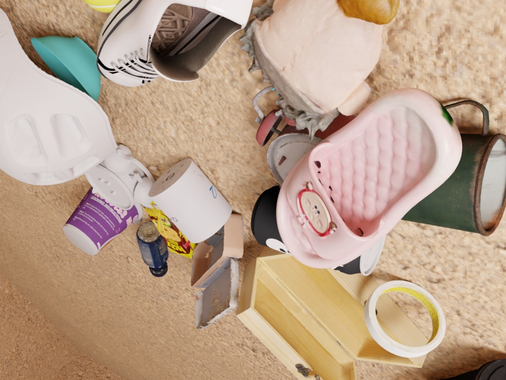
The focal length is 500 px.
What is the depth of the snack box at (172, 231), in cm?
91.9
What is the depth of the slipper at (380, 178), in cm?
43.3
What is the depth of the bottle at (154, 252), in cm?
102.1
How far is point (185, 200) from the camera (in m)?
0.71
